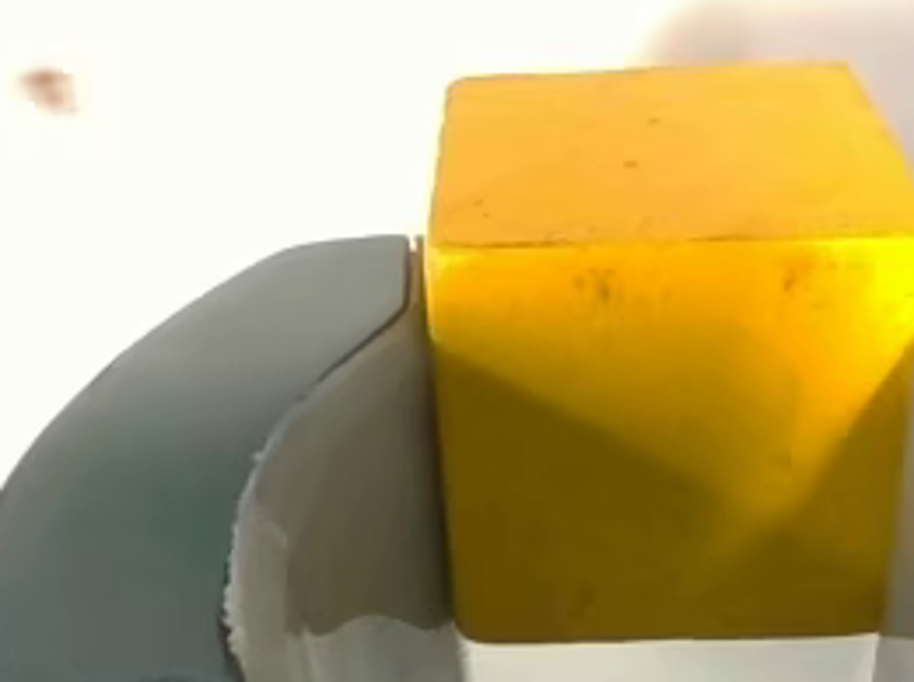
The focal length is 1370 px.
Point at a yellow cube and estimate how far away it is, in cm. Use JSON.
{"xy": [677, 341], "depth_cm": 10.1}
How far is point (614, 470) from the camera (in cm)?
10.7
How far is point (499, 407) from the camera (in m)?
0.105
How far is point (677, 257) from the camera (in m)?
0.098
